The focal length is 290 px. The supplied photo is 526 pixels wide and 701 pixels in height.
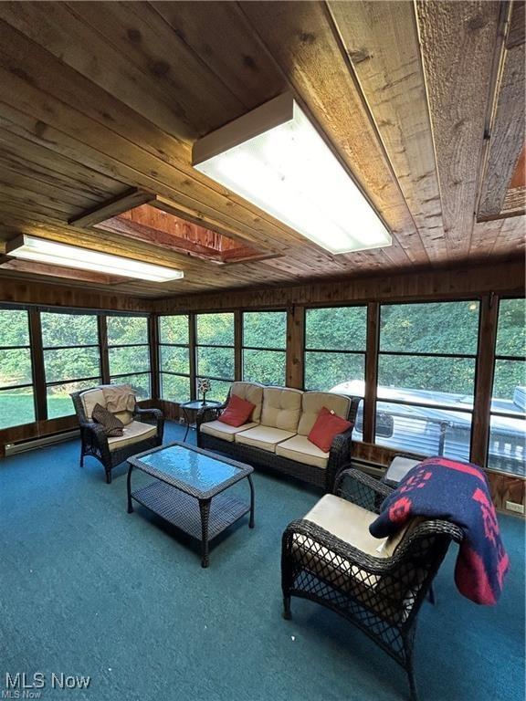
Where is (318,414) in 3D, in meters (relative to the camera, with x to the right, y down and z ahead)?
(0.68, 0.80, 3.55)

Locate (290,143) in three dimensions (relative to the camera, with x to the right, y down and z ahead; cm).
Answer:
(9, -66, 91)

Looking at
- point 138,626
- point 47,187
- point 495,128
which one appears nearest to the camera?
point 495,128

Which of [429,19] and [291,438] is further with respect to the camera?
[291,438]

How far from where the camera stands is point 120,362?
18.2 ft

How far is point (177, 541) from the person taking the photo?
94.4 inches

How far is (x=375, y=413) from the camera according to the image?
3.62 metres

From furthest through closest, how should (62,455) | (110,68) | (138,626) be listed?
(62,455) → (138,626) → (110,68)

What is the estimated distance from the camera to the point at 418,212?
1592mm

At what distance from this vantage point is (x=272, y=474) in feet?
11.7

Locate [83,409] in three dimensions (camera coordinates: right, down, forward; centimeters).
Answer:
(-232, 76, 370)

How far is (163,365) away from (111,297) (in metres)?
1.68

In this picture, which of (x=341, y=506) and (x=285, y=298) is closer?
(x=341, y=506)

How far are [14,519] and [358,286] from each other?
4.37 m

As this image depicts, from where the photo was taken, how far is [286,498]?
120 inches

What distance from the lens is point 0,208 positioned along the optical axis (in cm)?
163

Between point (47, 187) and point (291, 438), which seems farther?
point (291, 438)

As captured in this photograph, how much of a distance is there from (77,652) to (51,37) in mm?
2605

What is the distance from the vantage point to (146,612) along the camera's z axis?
5.90 feet

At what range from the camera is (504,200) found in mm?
1439

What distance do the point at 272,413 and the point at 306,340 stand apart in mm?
1151

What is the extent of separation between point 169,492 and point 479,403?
3.29m

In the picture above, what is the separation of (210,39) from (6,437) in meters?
5.21
